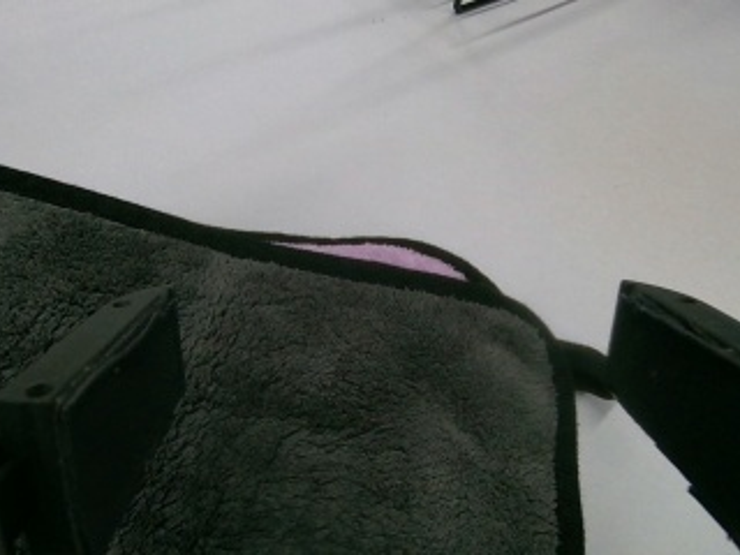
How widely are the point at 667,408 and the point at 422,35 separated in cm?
26.2

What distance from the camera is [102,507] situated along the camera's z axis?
62 millimetres

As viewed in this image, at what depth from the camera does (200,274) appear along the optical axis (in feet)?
0.440

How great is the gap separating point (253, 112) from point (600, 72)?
0.648ft

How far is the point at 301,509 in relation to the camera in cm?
12.4

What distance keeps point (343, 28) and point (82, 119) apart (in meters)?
0.150

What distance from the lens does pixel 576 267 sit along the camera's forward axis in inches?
7.91

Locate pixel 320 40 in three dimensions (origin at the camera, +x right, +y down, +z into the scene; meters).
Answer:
(-0.027, -0.130, 0.273)

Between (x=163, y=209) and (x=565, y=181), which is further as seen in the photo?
(x=565, y=181)

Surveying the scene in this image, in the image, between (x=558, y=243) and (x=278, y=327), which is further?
(x=558, y=243)

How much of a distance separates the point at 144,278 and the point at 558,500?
4.95 inches

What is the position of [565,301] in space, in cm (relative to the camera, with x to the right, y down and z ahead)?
(7.2, 0.9, 19.0)

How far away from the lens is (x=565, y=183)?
0.751 ft

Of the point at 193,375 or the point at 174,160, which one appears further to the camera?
the point at 174,160

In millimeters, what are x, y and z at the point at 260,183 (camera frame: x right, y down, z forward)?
(-45, -38, 204)

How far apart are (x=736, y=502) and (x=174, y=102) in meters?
0.237

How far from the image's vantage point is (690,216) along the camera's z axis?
8.94 inches

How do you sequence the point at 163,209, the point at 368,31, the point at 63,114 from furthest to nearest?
the point at 368,31, the point at 63,114, the point at 163,209

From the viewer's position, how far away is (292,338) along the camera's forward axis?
0.125m

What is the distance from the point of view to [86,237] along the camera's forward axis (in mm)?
135

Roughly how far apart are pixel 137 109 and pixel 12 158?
2.16 inches

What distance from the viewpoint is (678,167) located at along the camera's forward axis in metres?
0.247

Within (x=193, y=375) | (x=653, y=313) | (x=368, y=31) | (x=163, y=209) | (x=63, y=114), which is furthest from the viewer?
(x=368, y=31)
